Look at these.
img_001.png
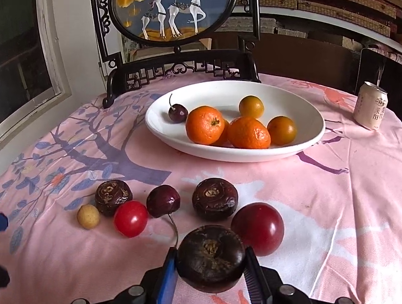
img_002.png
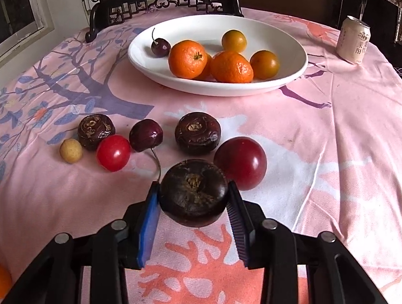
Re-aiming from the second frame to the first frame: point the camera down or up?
up
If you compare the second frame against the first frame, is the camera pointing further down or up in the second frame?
down
